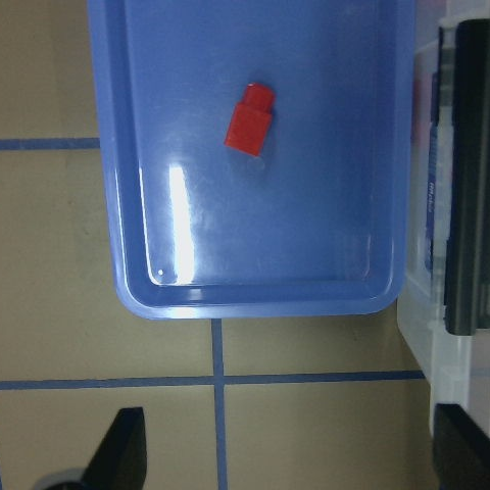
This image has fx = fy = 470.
What vertical offset, in the gripper frame, lies between the red block located at [252, 117] and the gripper's approach axis? A rough figure will do. -> up: 14 centimeters
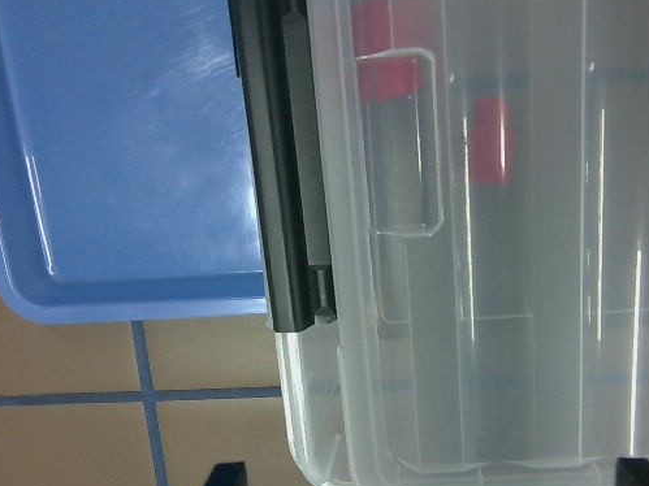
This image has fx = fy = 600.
What vertical offset, in the gripper frame, lies between the lid located at [104, 127] and the gripper's approach axis? A rough figure will do. -> up: 12 centimeters
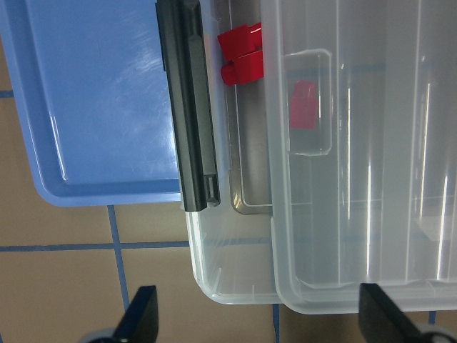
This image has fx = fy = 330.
What vertical offset, in the gripper frame, lies between the lid located at [88, 74] and the gripper's approach axis? A rough figure will do. -> up: 16 centimeters
